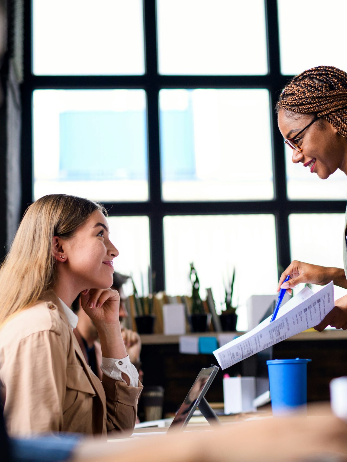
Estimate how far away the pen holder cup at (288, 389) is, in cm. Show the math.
Opposite edges: (286, 359), (286, 412)
Real size ≈ 13.9 cm
Size in the image = 412 - 359 = 53 px
Focal length ≈ 630 px
Distance = focal length × real size / size in the image = 630 × 13.9 / 53 = 165.2 cm
